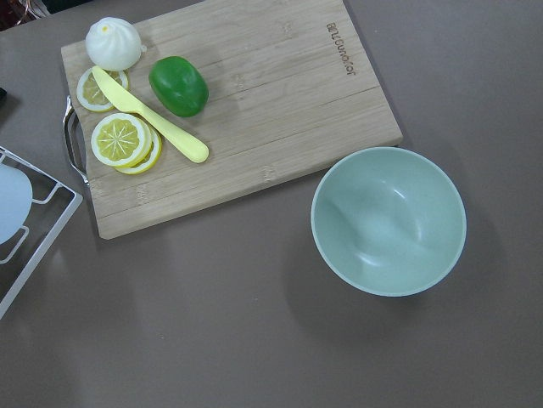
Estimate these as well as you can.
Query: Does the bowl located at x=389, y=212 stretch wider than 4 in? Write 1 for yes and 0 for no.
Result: 1
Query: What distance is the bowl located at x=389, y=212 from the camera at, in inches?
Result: 16.1
